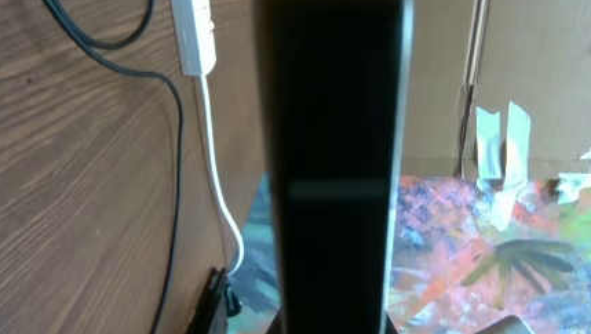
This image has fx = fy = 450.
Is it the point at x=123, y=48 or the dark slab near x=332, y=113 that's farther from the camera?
The point at x=123, y=48

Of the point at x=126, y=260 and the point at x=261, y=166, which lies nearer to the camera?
The point at x=126, y=260

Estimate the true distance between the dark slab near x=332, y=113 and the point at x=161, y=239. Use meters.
About 0.47 m

